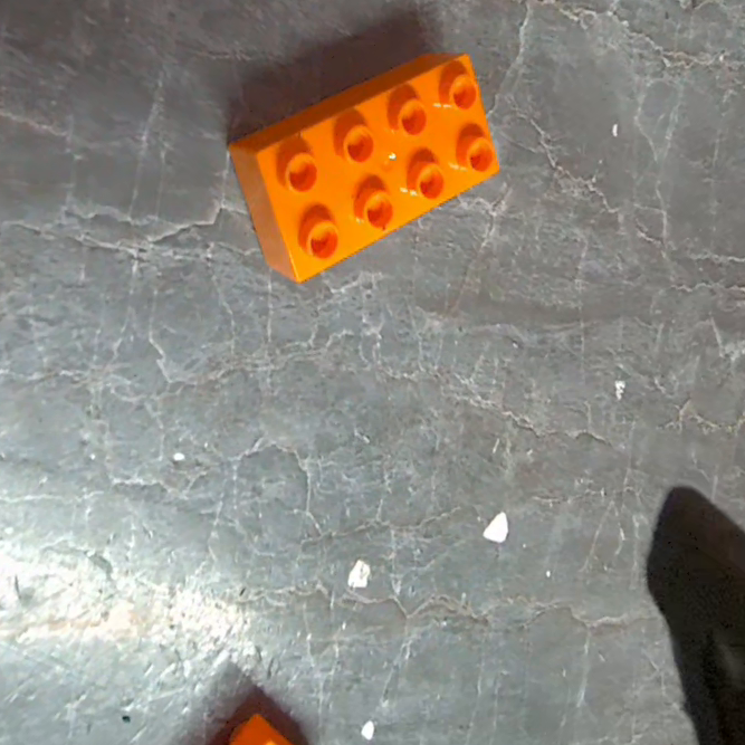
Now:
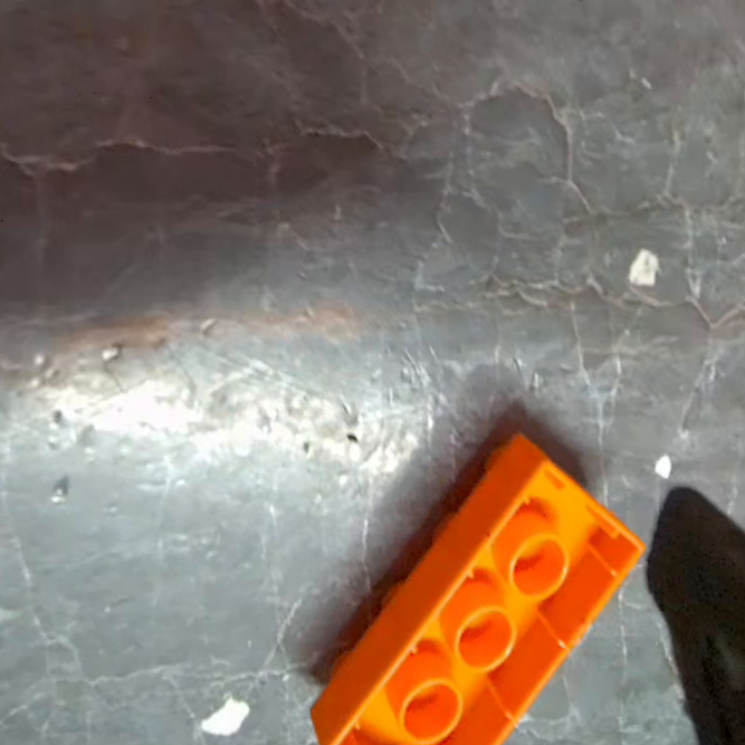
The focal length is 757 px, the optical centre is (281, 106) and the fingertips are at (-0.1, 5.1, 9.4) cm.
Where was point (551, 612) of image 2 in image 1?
out of view
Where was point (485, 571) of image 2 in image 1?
out of view
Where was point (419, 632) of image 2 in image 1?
out of view
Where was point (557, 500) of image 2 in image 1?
out of view
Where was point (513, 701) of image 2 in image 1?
out of view
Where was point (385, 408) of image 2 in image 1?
[155, 693]
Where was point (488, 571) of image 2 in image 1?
out of view
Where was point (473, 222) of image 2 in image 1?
[233, 545]
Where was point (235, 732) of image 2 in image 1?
out of view
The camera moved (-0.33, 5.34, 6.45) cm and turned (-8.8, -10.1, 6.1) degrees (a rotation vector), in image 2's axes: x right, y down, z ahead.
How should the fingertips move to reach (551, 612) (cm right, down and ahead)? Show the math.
Same point in image 1: out of view, so can't triangulate
Estimated depth: about 14.9 cm
Right of the camera: about 5.4 cm
Down from the camera: about 9.3 cm
Offset = (right, down, depth) - fingertips = (5.4, 9.3, 14.9) - (-0.1, 5.1, 9.4) = (5.5, 4.2, 5.5) cm
Between the fingers? no
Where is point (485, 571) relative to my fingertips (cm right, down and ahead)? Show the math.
Same point in image 1: out of view, so can't triangulate
Estimated depth: about 14.6 cm
Right of the camera: about 3.9 cm
Down from the camera: about 8.4 cm
Offset = (right, down, depth) - fingertips = (3.9, 8.4, 14.6) - (-0.1, 5.1, 9.4) = (4.0, 3.3, 5.2) cm
Between the fingers? no
